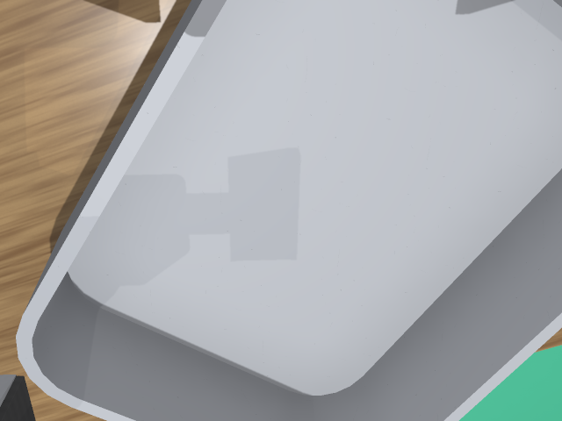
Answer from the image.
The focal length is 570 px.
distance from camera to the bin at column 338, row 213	277 millimetres
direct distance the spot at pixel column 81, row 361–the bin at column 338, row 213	138 millimetres
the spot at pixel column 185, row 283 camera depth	288 millimetres
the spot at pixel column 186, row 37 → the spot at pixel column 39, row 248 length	153 millimetres
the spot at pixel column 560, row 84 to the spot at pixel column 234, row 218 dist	157 millimetres
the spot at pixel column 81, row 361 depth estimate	253 millimetres
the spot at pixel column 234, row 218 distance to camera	273 millimetres
